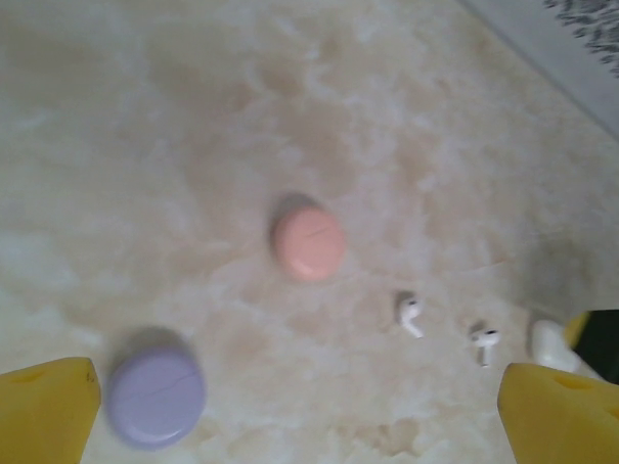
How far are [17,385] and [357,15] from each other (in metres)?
0.359

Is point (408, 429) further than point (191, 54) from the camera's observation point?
Yes

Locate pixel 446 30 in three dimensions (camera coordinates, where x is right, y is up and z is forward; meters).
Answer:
(0.138, 0.204, 0.408)

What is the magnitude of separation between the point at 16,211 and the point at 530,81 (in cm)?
52.1

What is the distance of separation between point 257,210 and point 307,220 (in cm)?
3.4

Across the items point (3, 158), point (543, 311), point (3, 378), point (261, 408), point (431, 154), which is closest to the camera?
point (3, 378)

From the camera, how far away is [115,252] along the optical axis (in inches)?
8.43

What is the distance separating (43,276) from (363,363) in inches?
8.16

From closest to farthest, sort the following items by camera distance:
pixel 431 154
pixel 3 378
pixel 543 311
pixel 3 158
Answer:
pixel 3 378
pixel 3 158
pixel 431 154
pixel 543 311

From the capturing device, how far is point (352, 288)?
0.960ft

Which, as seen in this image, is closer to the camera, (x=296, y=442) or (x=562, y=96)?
(x=296, y=442)

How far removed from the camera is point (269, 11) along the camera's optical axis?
29.6 cm

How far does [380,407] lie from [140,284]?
0.186 metres

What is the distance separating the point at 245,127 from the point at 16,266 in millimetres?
154

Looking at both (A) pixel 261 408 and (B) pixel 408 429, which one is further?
(B) pixel 408 429

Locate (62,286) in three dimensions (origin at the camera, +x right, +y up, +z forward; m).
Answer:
(-0.125, -0.028, 0.199)

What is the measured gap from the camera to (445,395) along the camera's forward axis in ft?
1.058

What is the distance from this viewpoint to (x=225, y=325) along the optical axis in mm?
239

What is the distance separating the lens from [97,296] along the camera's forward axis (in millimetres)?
206

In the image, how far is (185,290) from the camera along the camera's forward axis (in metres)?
0.231

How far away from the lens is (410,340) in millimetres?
314

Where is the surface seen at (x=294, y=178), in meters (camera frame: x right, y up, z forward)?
(-0.011, 0.038, 0.283)

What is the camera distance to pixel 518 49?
1.571 ft
